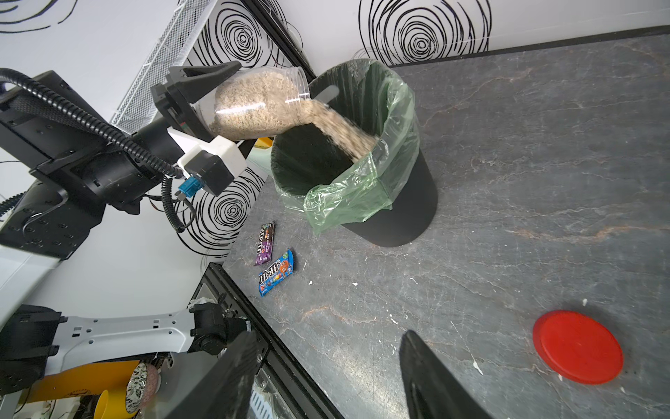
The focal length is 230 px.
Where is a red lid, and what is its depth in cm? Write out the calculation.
Pixel: (578, 346)
Edges: (563, 376), (592, 319)
Apparent size = sqrt((592 - 563)**2 + (376 - 319)**2) = 64 px
Real size ~ 6.7 cm
Depth = focal length * real size / apparent size = 230 * 6.7 / 64 = 24.1 cm
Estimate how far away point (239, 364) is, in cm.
7.6
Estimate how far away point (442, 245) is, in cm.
40.4
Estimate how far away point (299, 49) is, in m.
0.816
